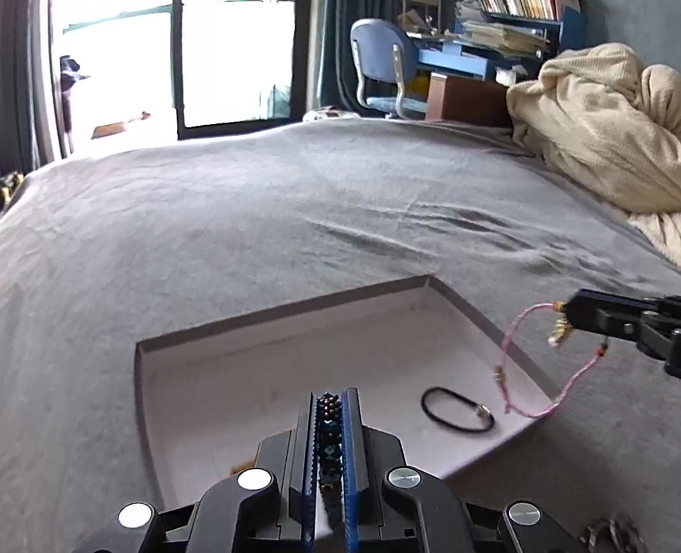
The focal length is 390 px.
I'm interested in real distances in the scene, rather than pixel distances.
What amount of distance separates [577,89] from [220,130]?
2.210 meters

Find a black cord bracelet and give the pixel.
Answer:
(458, 417)

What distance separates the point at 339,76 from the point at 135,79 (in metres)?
1.440

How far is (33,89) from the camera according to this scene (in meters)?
1.523

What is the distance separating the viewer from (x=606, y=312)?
0.535 feet

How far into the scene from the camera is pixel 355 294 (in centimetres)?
36.5

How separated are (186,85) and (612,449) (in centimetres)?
278.0

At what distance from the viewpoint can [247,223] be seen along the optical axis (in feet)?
1.766

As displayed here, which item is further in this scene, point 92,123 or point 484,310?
point 92,123

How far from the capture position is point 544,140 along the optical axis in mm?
1057

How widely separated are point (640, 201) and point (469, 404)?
906 mm

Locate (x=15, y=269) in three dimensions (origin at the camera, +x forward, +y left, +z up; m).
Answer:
(0.395, 0.445, 0.022)

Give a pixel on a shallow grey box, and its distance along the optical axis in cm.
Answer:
[281, 309], 33.1 cm

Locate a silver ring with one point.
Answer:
[618, 542]

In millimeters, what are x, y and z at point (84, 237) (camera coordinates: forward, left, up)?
(476, 373, 64)

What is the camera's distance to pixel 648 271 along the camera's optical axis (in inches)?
23.14

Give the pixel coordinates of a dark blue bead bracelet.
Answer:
[330,441]

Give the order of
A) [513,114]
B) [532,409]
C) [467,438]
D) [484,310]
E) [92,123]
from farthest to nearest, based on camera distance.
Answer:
[92,123] → [513,114] → [484,310] → [532,409] → [467,438]

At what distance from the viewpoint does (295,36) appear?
2177 mm

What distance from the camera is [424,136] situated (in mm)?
1061

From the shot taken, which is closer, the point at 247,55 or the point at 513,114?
the point at 513,114

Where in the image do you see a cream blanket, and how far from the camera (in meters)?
(628, 139), 0.756 meters
